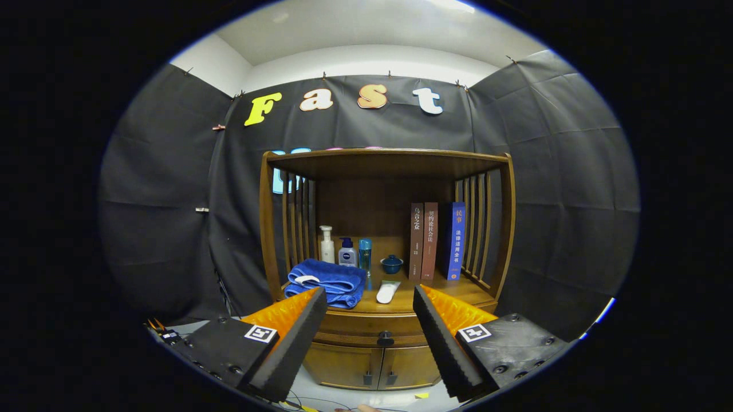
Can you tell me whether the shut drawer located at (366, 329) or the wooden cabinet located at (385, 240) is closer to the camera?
The shut drawer

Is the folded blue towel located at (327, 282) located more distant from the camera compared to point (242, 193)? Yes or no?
No

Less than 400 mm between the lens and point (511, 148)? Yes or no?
No

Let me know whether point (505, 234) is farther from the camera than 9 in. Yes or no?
Yes

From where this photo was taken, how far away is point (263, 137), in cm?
103.8 cm

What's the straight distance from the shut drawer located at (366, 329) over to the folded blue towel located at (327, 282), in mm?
157 mm

